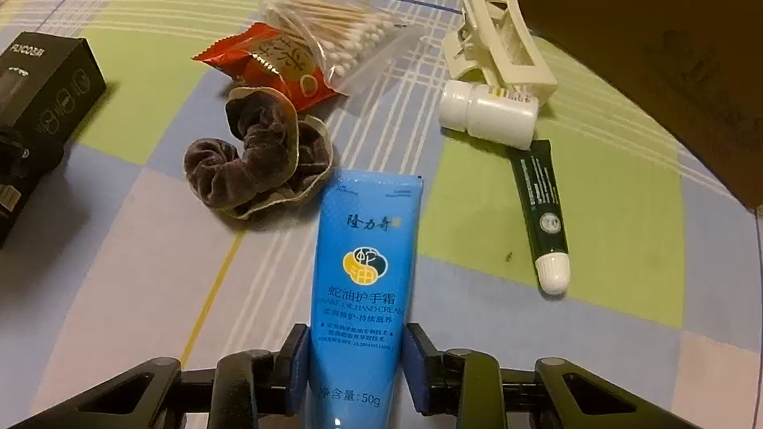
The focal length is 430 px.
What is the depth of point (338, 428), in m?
0.130
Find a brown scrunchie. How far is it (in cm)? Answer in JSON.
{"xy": [225, 179], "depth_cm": 17.1}
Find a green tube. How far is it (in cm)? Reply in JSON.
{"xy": [535, 181], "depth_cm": 18.9}
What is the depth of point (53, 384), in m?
0.162
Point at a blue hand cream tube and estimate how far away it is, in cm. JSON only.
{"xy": [368, 217], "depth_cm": 15.6}
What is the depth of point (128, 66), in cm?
24.3
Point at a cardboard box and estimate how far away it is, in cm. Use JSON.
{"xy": [57, 84], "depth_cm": 19.3}
